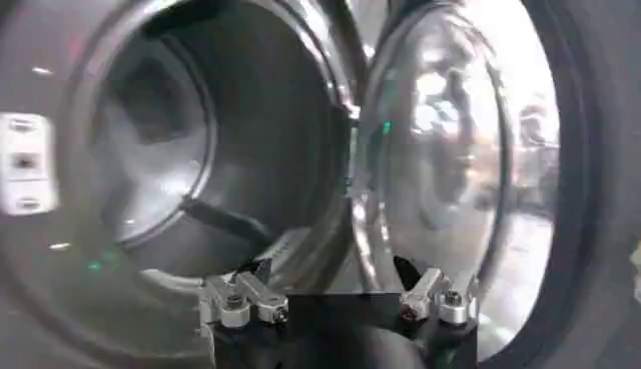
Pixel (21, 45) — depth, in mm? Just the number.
281
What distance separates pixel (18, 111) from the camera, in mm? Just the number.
290
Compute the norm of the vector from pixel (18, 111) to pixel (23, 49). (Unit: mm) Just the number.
53
